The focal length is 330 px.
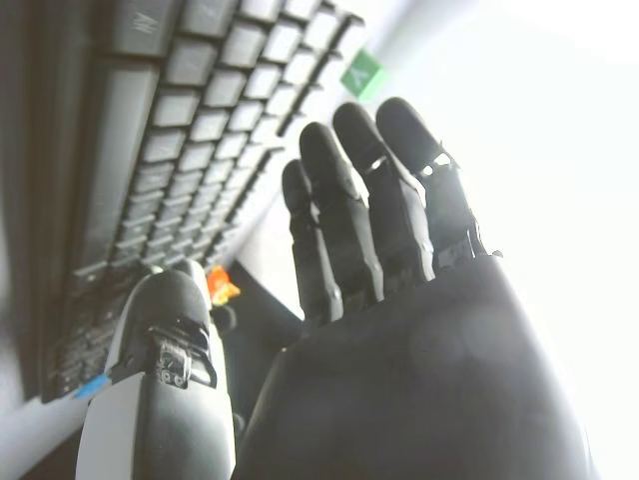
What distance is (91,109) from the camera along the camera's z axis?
0.106 m

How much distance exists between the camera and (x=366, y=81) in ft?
0.985

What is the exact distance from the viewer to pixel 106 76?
9.8 cm

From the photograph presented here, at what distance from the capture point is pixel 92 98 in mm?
103

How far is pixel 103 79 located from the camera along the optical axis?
99mm
